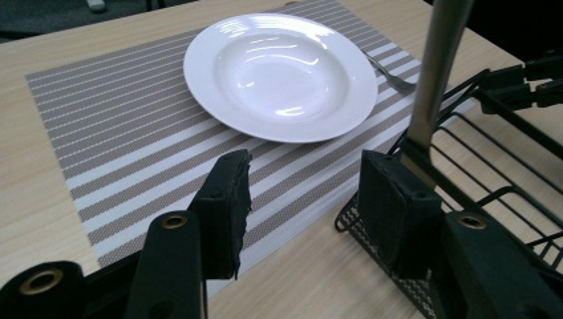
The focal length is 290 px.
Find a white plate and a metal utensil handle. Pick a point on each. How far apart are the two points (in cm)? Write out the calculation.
White plate: pixel (279, 73), depth ≈ 34.8 cm
Metal utensil handle: pixel (436, 73), depth ≈ 11.6 cm
Offset across the image ≈ 9.5 cm
Depth offset = 34.8 - 11.6 = 23.2 cm
Straight-line distance = sqrt(offset across the image^2 + depth offset^2) = sqrt(9.5^2 + 23.2^2) = 25.1 cm
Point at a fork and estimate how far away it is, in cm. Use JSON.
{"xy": [391, 76], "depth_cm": 38.5}
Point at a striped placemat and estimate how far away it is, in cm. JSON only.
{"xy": [133, 140], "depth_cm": 27.6}
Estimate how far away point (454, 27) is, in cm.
10.3
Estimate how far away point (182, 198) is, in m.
0.250
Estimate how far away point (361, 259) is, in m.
0.242
